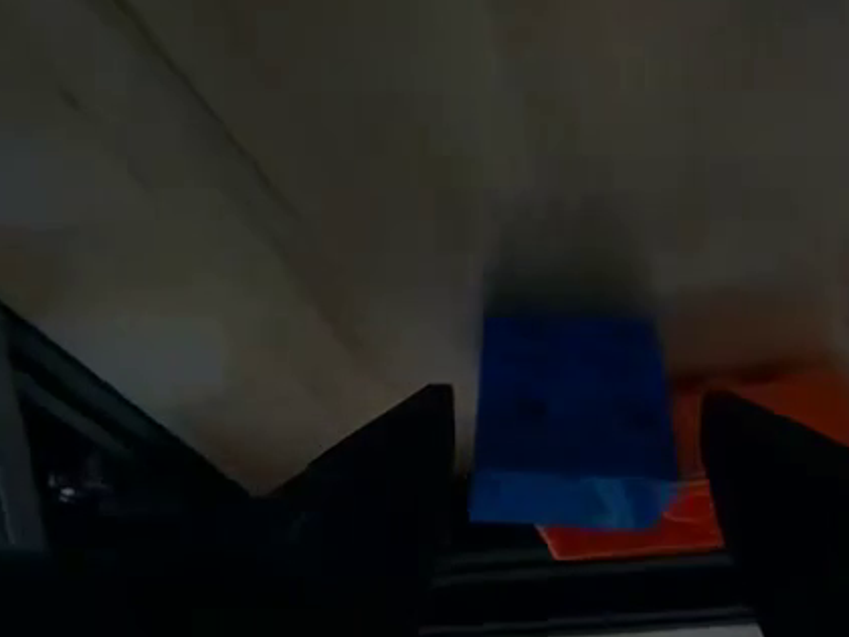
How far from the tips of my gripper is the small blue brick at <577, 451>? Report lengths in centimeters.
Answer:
0.9 cm
